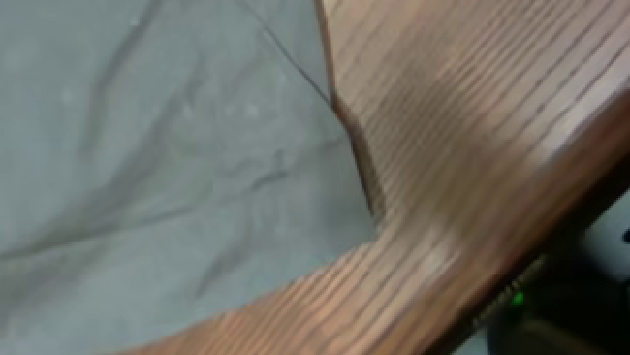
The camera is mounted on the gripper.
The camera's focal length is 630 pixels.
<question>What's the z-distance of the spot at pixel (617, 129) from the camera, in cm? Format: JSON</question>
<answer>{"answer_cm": 28.8}</answer>
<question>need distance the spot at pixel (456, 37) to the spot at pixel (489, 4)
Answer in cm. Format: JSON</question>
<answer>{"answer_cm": 1.8}</answer>
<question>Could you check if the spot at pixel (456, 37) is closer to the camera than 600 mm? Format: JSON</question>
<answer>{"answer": true}</answer>
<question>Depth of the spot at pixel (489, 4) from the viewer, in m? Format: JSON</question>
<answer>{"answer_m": 0.273}</answer>
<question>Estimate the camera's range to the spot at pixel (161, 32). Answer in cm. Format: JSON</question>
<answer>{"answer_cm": 28.6}</answer>
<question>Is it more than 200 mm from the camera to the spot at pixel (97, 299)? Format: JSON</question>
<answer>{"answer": true}</answer>
